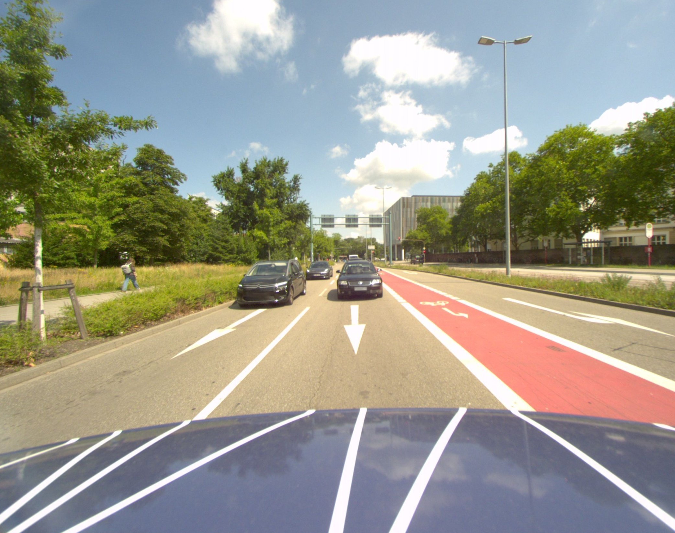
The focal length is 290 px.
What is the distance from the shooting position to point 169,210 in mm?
25320

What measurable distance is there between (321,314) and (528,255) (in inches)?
1818

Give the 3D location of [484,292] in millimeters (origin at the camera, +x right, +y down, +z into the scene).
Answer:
(6074, 1077, 11583)

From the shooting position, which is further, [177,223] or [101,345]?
[177,223]

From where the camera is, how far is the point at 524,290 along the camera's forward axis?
1094 cm

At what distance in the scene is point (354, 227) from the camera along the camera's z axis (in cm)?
4020

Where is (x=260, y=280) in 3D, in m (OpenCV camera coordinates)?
(-2.53, 0.46, 10.20)

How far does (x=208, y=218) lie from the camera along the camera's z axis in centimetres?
4522

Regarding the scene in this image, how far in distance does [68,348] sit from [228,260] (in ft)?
112

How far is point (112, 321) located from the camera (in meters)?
6.70

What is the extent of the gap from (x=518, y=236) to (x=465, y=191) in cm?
1365

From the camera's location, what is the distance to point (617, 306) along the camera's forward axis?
6.97 metres

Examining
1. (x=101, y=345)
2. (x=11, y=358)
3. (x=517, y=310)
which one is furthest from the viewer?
(x=517, y=310)

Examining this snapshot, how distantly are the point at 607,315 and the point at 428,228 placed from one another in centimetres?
7325

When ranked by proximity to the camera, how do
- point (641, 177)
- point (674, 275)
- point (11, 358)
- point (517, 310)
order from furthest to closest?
point (641, 177) > point (674, 275) > point (517, 310) > point (11, 358)

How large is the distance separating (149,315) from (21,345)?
2.31m

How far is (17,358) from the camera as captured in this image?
4.89 m

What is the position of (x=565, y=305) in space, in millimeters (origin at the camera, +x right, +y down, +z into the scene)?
(6666, 1141, 7997)

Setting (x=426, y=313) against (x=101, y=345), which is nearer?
(x=101, y=345)

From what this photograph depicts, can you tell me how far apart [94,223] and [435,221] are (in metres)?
69.3

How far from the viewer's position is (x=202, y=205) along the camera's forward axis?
46184 mm

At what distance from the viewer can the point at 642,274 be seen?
1829cm

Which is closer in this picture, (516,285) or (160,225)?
(516,285)
